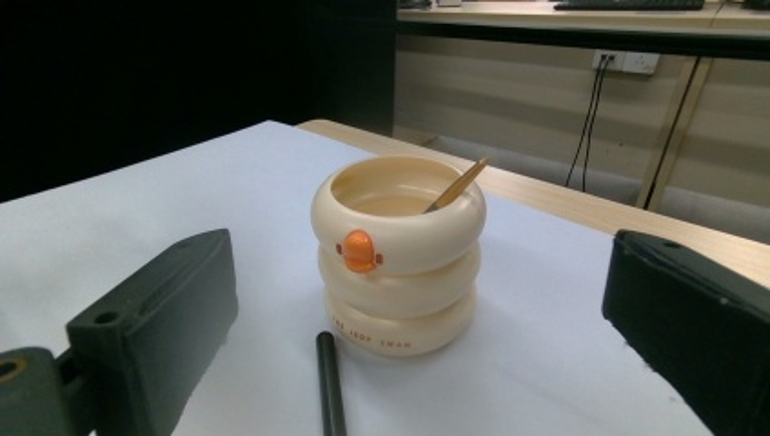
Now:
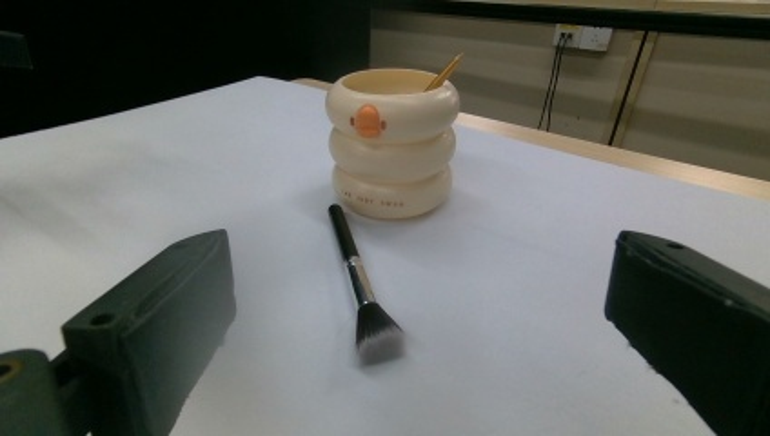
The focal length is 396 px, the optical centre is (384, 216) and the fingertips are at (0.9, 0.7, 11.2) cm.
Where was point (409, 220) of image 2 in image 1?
[417, 358]
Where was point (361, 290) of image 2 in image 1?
out of view
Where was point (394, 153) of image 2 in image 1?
[397, 285]
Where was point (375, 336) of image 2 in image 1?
out of view
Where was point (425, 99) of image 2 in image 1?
[438, 216]
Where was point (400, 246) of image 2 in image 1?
[400, 399]
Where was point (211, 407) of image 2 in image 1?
out of view
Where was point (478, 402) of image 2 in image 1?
out of view
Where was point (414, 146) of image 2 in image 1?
[423, 276]
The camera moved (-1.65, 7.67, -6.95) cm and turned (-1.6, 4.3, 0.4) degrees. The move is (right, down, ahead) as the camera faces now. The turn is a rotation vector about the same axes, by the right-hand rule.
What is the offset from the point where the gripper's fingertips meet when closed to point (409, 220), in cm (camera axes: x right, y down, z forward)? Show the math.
In image 1: (417, 358)
Lens distortion: small
Corrected for the turn = (417, 358) rotated by (1.6, -4.3, -0.4) degrees = (388, 345)
Shift in y = 345 - 220 = 125 px
Pixels from centre = 345 - 216 = 129 px
Depth = (focal length · move down - pixels from centre · move ahead) / shift = (396 · 7.67 - 129 · (-6.95)) / 125 = (3037.32 - (-896.55)) / 125 = 3933.87 / 125 = 31.5 cm
Right of the camera = (x - centre x) · depth / focal length = (409 - 384) · 31.5 / 396 = 2.0 cm
Down from the camera = (y - centre y) · depth / focal length = (220 - 216) · 31.5 / 396 = 0.3 cm
Offset = (right, down, depth) - fingertips = (2.0, 0.3, 31.5) - (0.9, 0.7, 11.2) = (1.1, -0.4, 20.3) cm
Between the fingers? no
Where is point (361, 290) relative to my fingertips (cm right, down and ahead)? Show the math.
In image 1: out of view, so can't triangulate
Estimated depth ≈ 23.5 cm
Right of the camera = (x - centre x) · depth / focal length = (361 - 384) · 23.5 / 396 = -1.4 cm
Down from the camera = (y - centre y) · depth / focal length = (290 - 216) · 23.5 / 396 = 4.4 cm
Offset = (right, down, depth) - fingertips = (-1.4, 4.4, 23.5) - (0.9, 0.7, 11.2) = (-2.3, 3.7, 12.3) cm
Between the fingers? no
